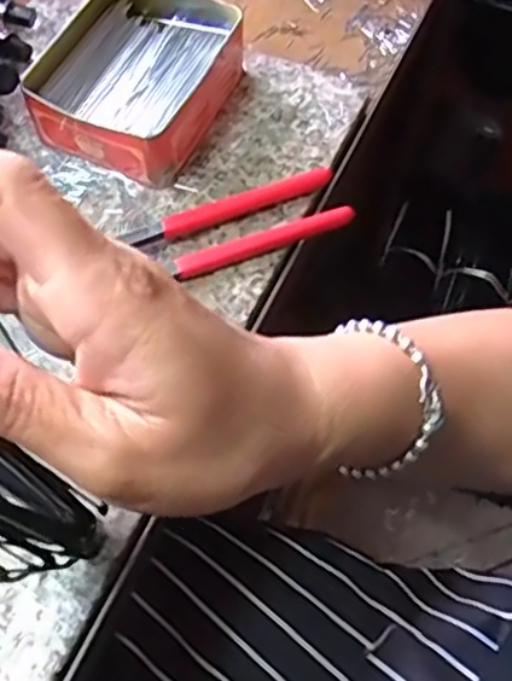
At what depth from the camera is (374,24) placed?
53.5cm

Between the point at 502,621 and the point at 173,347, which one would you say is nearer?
the point at 173,347

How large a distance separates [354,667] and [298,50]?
1.356 feet

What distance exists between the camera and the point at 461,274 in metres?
1.09

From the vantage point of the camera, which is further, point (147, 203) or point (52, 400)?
point (147, 203)

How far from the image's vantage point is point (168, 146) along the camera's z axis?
42.5 cm

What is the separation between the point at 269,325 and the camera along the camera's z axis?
116.4 cm

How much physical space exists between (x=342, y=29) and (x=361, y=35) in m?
0.02

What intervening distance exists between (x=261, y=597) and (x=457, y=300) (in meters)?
0.71

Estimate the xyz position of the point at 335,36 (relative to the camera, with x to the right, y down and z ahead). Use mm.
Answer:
(59, -225, 530)

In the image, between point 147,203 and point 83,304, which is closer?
point 83,304

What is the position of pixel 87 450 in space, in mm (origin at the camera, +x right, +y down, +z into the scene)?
(-41, 26, 180)

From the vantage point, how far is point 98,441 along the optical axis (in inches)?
7.11

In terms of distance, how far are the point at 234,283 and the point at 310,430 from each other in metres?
0.21

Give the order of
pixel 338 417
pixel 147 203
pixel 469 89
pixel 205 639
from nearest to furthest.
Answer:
pixel 338 417 → pixel 147 203 → pixel 205 639 → pixel 469 89

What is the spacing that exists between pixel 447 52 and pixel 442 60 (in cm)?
1.7

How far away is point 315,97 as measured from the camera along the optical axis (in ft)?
1.55

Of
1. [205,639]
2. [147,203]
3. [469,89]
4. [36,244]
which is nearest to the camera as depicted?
[36,244]

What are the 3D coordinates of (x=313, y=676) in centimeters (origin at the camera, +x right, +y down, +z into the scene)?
(3.3, 19.9, 46.9)

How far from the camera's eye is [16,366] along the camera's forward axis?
0.18 m

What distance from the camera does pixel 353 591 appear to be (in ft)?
1.62

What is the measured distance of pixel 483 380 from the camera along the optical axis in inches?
11.49

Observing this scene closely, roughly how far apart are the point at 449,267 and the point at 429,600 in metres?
0.68
